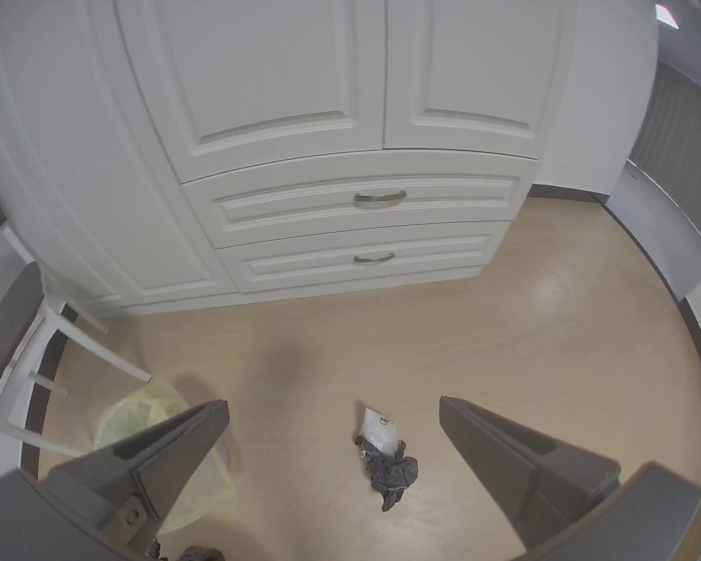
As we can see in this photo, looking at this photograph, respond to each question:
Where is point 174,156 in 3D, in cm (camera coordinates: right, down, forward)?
(-31.5, -23.2, 31.8)

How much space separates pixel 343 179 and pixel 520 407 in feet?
2.366

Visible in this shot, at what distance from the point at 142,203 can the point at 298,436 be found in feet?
2.115

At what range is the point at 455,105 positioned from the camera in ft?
1.106

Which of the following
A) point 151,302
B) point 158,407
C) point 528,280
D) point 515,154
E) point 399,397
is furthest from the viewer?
point 528,280

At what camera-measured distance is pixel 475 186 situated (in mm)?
472

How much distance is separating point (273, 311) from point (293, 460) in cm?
42.9

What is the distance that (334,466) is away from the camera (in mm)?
433

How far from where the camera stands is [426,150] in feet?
1.320

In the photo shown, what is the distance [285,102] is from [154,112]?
0.748 feet

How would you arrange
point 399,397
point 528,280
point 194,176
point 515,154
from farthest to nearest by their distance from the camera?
point 528,280
point 399,397
point 515,154
point 194,176

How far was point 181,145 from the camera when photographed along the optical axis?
0.308 meters

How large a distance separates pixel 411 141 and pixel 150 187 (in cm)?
52.0

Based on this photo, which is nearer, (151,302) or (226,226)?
(226,226)

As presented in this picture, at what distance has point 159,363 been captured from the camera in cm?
56.5

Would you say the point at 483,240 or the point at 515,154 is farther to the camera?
the point at 483,240

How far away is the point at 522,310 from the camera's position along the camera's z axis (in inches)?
27.28

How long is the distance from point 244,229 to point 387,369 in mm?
498

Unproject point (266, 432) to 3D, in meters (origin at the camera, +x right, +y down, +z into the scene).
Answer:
(-0.199, 0.373, 0.474)

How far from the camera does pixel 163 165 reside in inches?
12.76

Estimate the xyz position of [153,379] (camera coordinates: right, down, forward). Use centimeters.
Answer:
(-61.1, 30.9, 52.9)

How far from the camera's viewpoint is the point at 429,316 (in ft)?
2.258
